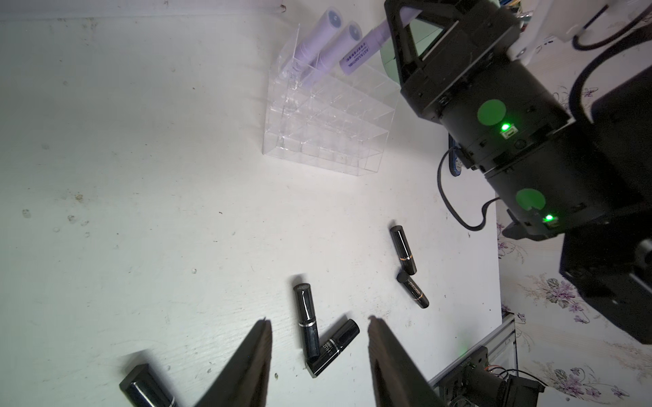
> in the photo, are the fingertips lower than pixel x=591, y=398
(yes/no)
no
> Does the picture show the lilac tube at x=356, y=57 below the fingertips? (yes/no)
no
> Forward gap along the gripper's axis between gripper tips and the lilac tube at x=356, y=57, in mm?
196 mm
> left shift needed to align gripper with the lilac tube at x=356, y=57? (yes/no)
no
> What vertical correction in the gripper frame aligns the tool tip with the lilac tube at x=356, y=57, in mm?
105 mm up
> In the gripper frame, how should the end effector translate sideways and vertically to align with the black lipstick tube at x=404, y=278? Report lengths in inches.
5.2 in right and 7.1 in down
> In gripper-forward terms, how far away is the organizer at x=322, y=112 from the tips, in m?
0.254 m
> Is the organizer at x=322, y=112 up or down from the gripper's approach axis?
up
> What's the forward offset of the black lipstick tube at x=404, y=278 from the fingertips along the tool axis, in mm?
210 mm
